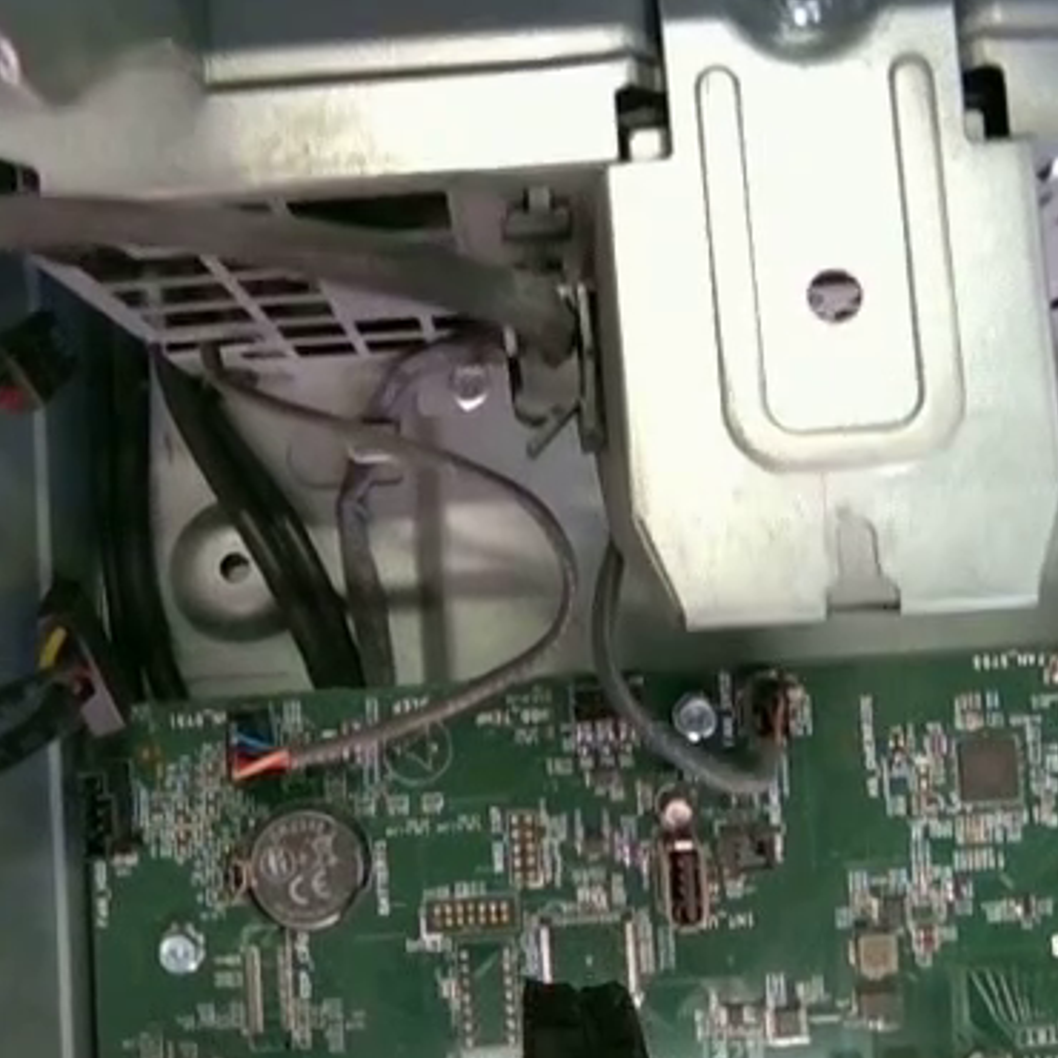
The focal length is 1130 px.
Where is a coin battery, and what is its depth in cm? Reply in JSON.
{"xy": [301, 862], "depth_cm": 19.7}
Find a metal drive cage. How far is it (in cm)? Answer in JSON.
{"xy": [830, 284], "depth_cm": 12.6}
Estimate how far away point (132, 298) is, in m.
0.169
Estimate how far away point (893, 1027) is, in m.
0.200
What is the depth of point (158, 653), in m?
0.218
